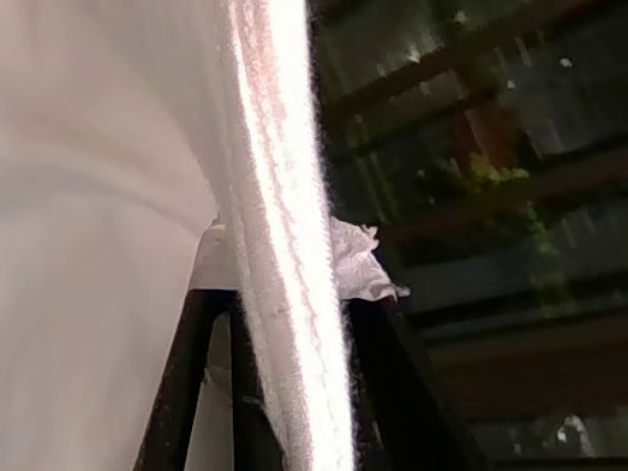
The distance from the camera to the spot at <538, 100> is 69.1 centimetres.
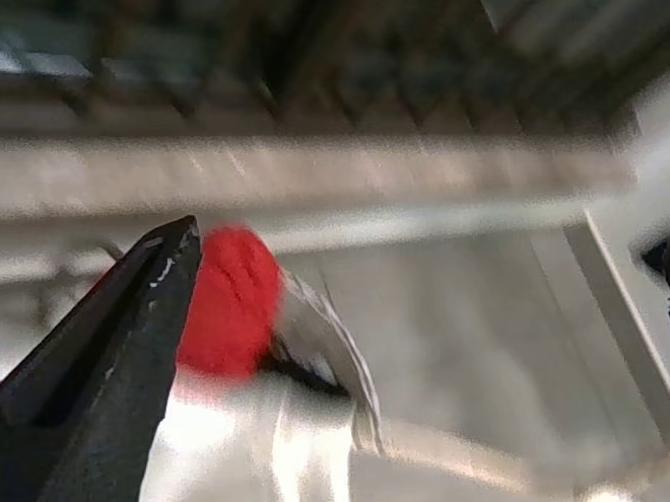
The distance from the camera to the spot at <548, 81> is 110.6 centimetres.
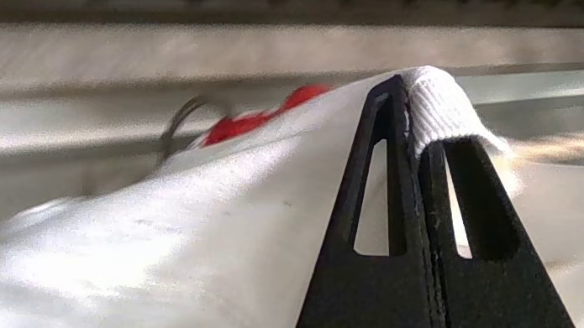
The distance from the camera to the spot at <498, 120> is 138.0 centimetres.
